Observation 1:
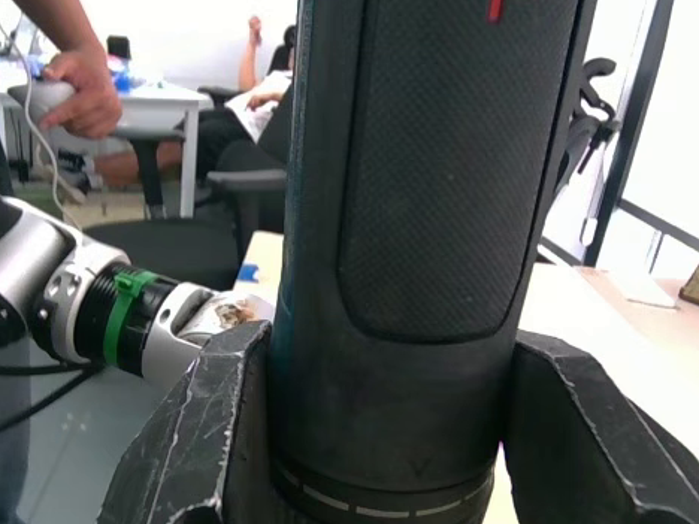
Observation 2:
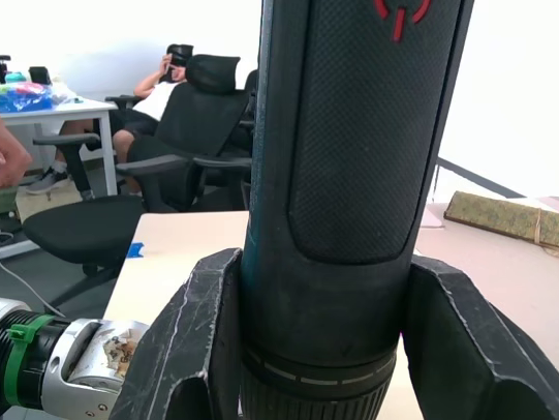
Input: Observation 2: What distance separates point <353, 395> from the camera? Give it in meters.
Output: about 0.082 m
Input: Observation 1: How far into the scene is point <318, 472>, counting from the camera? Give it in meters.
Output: about 0.083 m
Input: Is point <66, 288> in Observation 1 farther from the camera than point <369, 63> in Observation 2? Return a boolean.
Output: true
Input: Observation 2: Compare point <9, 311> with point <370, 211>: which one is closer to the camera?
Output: point <370, 211>
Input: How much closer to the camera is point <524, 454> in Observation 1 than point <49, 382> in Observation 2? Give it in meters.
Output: 0.158 m
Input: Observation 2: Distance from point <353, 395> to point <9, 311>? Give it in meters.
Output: about 0.274 m
